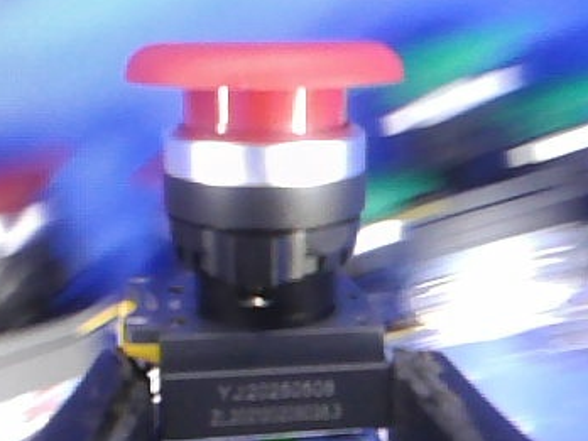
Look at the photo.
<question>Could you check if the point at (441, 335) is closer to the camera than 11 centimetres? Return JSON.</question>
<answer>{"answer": false}</answer>
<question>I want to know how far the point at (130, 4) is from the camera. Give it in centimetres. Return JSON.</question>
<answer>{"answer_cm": 22.9}</answer>
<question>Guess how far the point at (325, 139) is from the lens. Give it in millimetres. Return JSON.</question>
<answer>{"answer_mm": 108}</answer>
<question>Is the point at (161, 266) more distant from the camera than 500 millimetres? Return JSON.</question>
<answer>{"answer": false}</answer>
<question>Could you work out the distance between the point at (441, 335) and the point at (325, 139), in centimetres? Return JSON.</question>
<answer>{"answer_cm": 13.3}</answer>
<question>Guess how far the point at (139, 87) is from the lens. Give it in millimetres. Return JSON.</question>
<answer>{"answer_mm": 228}</answer>
